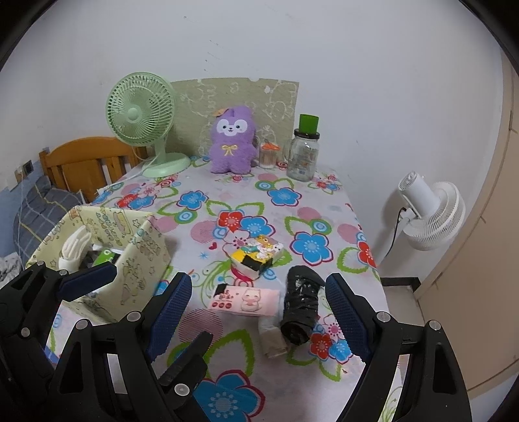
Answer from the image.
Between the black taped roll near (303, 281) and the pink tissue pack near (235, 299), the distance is 4 inches.
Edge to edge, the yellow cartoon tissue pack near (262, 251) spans 2 inches.
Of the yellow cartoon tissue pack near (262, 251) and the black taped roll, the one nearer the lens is the black taped roll.
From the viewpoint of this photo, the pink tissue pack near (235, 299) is 10 inches away.
